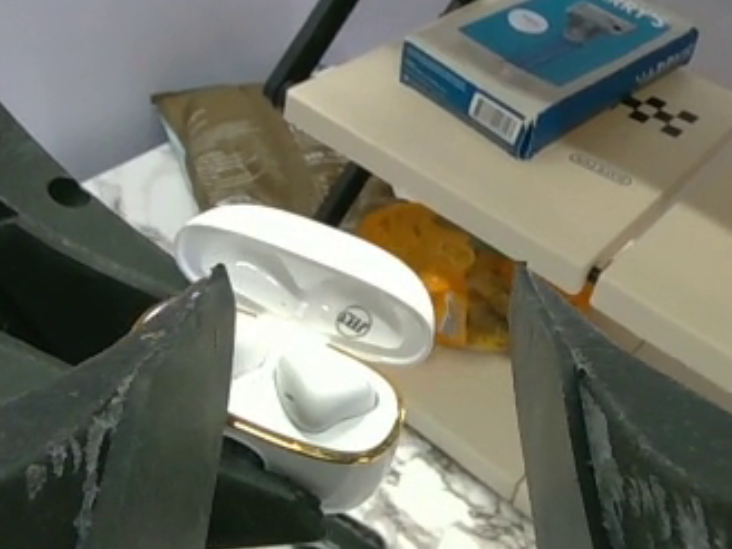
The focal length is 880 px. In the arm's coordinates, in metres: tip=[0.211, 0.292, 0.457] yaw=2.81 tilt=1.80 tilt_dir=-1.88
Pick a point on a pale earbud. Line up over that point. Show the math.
Pale earbud: pixel (322, 389)
Spot straight below the gripper: (361, 380)
Error right in the image ≈ -0.008 m
Error up in the image ≈ -0.003 m
Image right, in the arm's axes = (cos(yaw), sin(yaw)) = (cos(2.81), sin(2.81)) = (-0.946, 0.326)
Image up, in the arm's axes = (-sin(yaw), cos(yaw)) = (-0.326, -0.946)
Move = error right × image right + error up × image up = -0.008 × (-0.946, 0.326) + (-0.003) × (-0.326, -0.946) = (0.009, 0.000) m
Goal = tip + move = (0.211, 0.292) + (0.009, 0.000) = (0.220, 0.292) m
Distance to move = √(0.009² + 0.000²) = 0.009 m
Already lined up (within 0.02 m)? 0.009 < 0.02, so yes
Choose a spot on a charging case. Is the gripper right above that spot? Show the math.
Charging case: pixel (333, 306)
Spot straight below the gripper: (361, 380)
Error right in the image ≈ -0.007 m
Error up in the image ≈ 0.014 m
Image right, in the arm's axes = (cos(yaw), sin(yaw)) = (cos(2.81), sin(2.81)) = (-0.946, 0.326)
Image up, in the arm's axes = (-sin(yaw), cos(yaw)) = (-0.326, -0.946)
Move = error right × image right + error up × image up = -0.007 × (-0.946, 0.326) + 0.014 × (-0.326, -0.946) = (0.002, -0.016) m
Goal = tip + move = (0.211, 0.292) + (0.002, -0.016) = (0.213, 0.276) m
Distance to move = √(0.002² + (-0.016)²) = 0.016 m
Lined up (within 0.02 m)? 0.016 < 0.02, so yes
